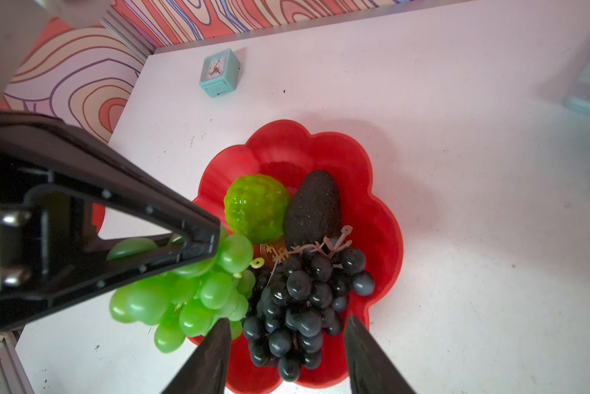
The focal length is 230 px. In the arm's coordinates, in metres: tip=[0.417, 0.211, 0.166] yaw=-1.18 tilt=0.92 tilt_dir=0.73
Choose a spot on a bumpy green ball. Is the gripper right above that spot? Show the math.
Bumpy green ball: at (258, 199)
Where the gripper would land: (353, 312)
Offset right in the image ≈ -0.079 m
Offset up in the image ≈ 0.103 m
Image right, in the arm's axes = (cos(yaw), sin(yaw)) = (cos(-1.18), sin(-1.18)) = (0.381, -0.925)
Image up, in the arm's axes = (-sin(yaw), cos(yaw)) = (0.925, 0.381)
Move = offset right × image right + offset up × image up = -0.079 × (0.381, -0.925) + 0.103 × (0.925, 0.381) = (0.065, 0.112) m
Target = tip + move = (0.417, 0.211) + (0.065, 0.112) = (0.482, 0.323) m
Distance to move = √(0.065² + 0.112²) = 0.129 m
Lined up (within 0.02 m)? 0.129 ≥ 0.02, so no
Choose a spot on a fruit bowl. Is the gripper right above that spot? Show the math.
Fruit bowl: at (283, 152)
Where the gripper would land: (353, 312)
Offset right in the image ≈ -0.065 m
Offset up in the image ≈ 0.171 m
Image right, in the arm's axes = (cos(yaw), sin(yaw)) = (cos(-1.18), sin(-1.18)) = (0.381, -0.925)
Image up, in the arm's axes = (-sin(yaw), cos(yaw)) = (0.925, 0.381)
Move = offset right × image right + offset up × image up = -0.065 × (0.381, -0.925) + 0.171 × (0.925, 0.381) = (0.133, 0.125) m
Target = tip + move = (0.417, 0.211) + (0.133, 0.125) = (0.550, 0.336) m
Distance to move = √(0.133² + 0.125²) = 0.183 m
Lined up (within 0.02 m)? 0.183 ≥ 0.02, so no
